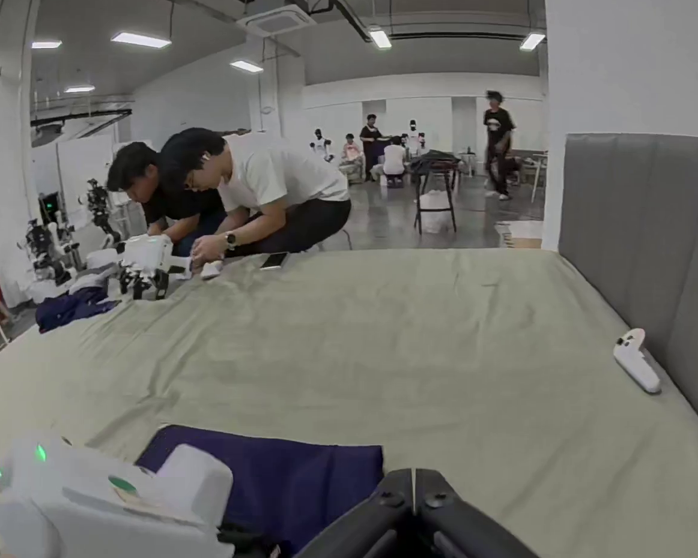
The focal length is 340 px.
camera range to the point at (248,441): 398 mm
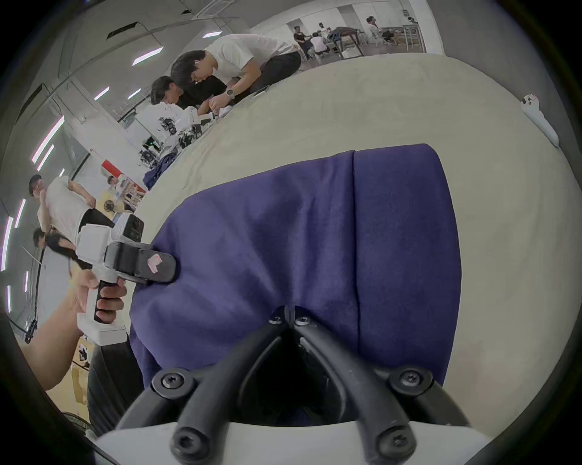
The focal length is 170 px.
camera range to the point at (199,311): 123 mm
